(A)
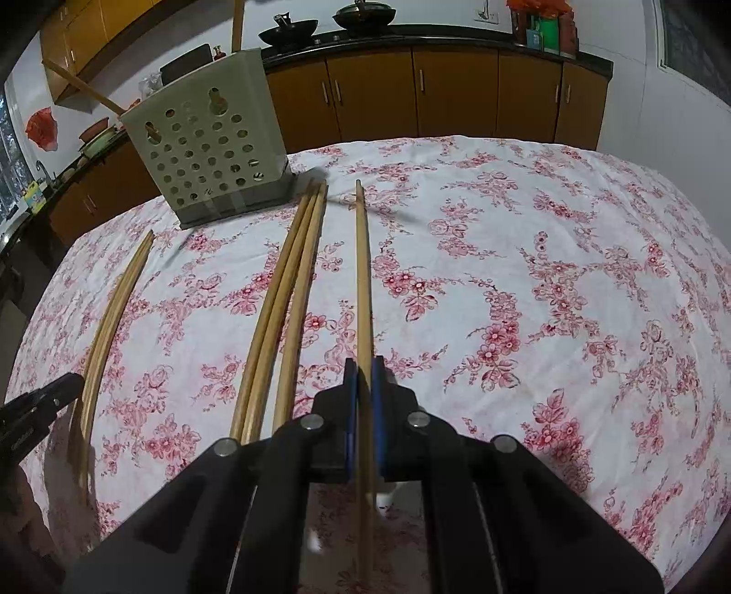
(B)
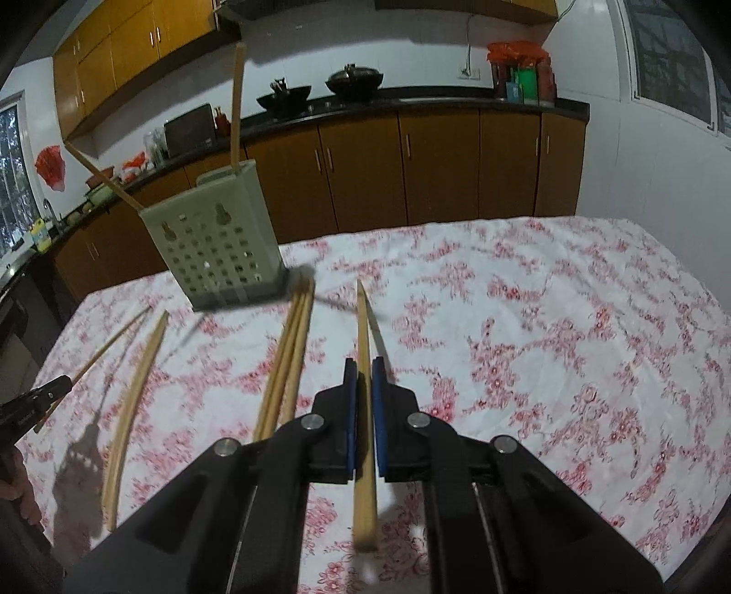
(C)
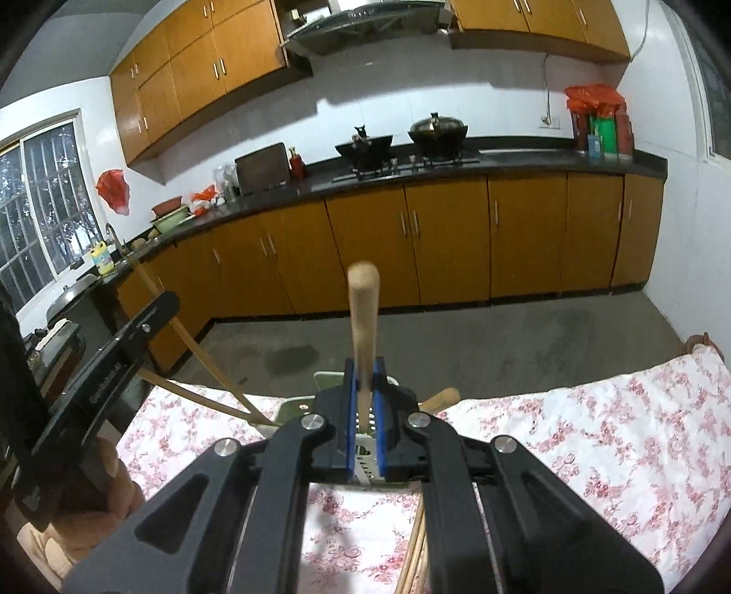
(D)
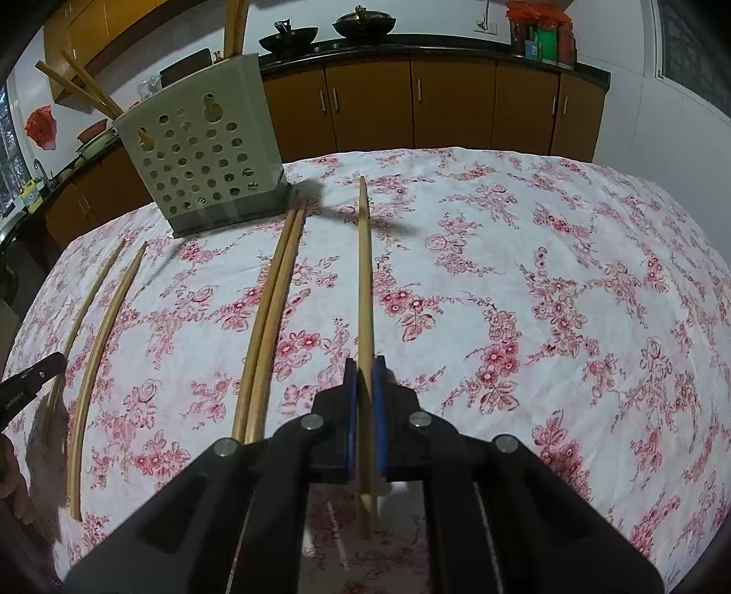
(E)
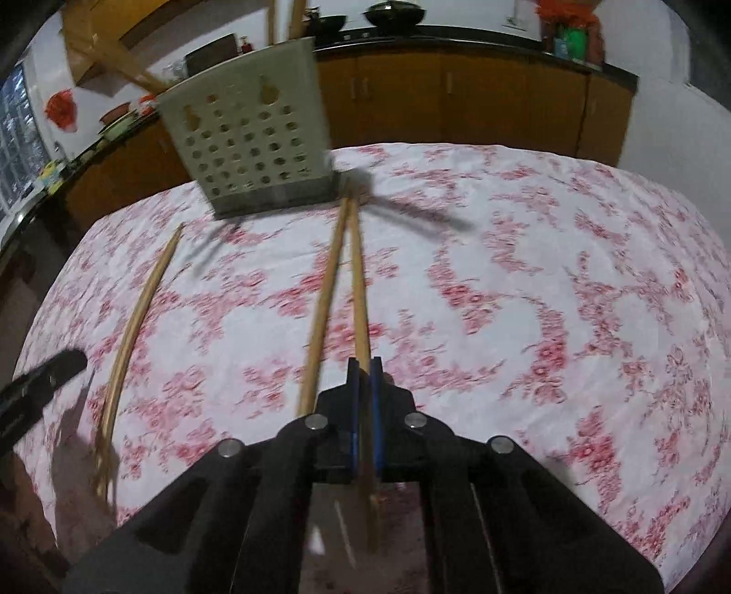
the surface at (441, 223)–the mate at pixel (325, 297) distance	0.106 meters
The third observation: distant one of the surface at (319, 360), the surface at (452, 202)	The surface at (319, 360)
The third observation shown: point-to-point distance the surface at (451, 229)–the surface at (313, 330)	0.973 meters
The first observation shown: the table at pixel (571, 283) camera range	0.147 meters
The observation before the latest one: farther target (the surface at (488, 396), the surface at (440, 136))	The surface at (440, 136)
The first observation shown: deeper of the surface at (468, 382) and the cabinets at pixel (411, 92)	The cabinets at pixel (411, 92)
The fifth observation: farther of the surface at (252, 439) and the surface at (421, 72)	The surface at (421, 72)
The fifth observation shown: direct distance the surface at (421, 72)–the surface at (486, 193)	1.154 meters
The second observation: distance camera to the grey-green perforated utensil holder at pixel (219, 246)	0.257 meters
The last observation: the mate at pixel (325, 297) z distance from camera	0.168 meters
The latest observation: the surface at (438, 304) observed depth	0.158 meters
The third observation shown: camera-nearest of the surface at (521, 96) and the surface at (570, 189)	The surface at (570, 189)
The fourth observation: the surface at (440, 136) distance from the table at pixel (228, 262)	1.347 meters
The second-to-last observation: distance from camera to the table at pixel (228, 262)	0.201 meters
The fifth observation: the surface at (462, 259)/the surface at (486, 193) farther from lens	The surface at (486, 193)
